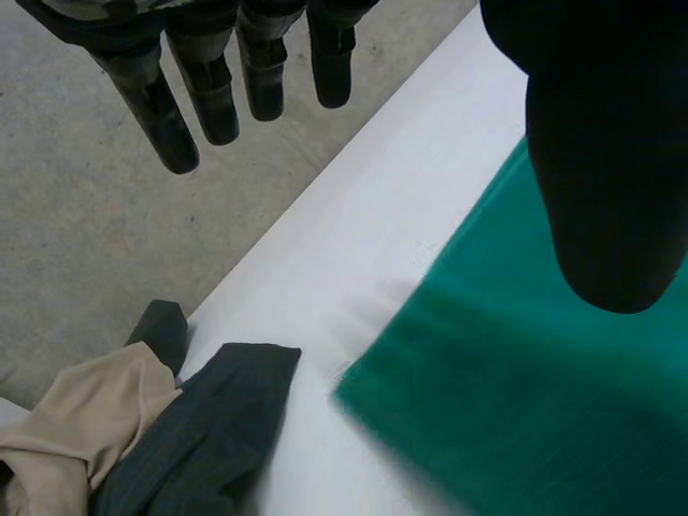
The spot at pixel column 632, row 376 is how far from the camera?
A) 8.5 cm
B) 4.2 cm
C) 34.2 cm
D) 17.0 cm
D) 17.0 cm
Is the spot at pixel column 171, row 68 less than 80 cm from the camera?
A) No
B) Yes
B) Yes
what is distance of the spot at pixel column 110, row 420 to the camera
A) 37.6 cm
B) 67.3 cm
A) 37.6 cm
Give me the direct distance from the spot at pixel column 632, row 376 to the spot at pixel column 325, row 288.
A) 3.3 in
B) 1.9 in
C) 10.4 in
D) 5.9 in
C) 10.4 in
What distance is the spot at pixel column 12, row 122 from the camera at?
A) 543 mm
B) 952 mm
A) 543 mm
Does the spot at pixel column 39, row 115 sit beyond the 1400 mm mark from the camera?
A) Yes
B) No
B) No
